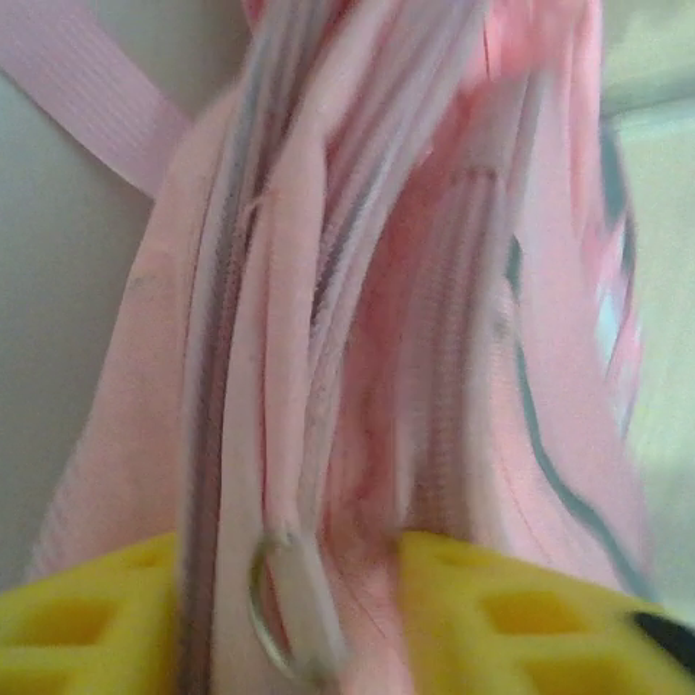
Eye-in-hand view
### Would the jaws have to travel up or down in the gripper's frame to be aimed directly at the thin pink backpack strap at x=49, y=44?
In the gripper frame, the vertical direction toward the thin pink backpack strap at x=49, y=44 is up.

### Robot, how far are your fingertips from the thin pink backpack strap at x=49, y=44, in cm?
The gap from the gripper tips to the thin pink backpack strap is around 14.1 centimeters.

